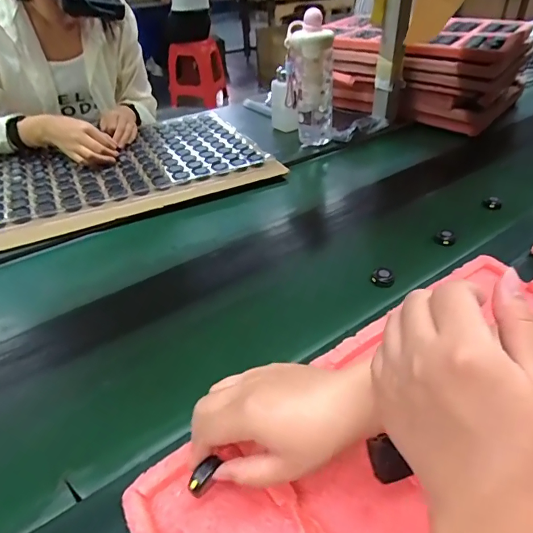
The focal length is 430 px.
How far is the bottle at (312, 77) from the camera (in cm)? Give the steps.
Edge pixels: (309, 7), (309, 146)
Real size ≈ 28.3 cm
Apparent size = 146 - 7 = 139 px
Distance from the camera = focal length · real size / apparent size = 430 · 28.3 / 139 = 87.5 cm
